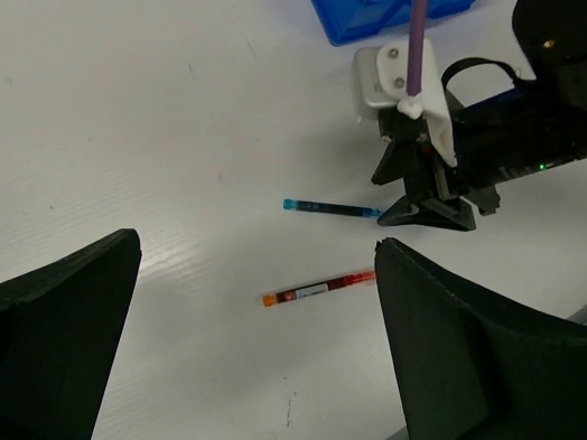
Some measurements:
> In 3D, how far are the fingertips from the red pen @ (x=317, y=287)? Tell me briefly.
The gap from the gripper tips to the red pen @ (x=317, y=287) is around 25 centimeters.
